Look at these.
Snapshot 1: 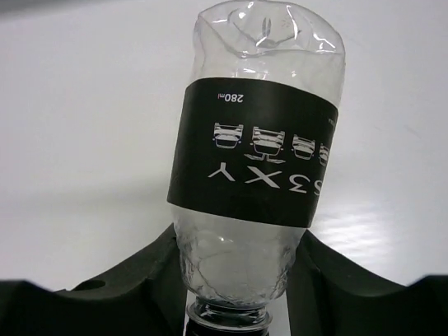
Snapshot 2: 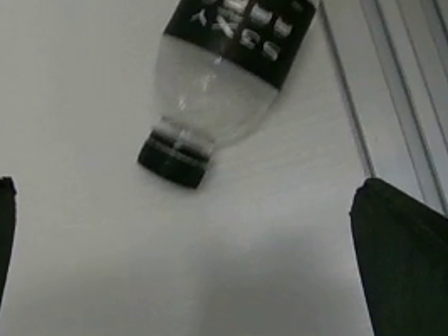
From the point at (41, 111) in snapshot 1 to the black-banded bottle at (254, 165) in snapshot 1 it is 21.5 centimetres.
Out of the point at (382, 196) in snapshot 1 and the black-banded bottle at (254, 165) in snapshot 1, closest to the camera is the black-banded bottle at (254, 165) in snapshot 1.
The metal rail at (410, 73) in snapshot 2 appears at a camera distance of 34.0 centimetres.
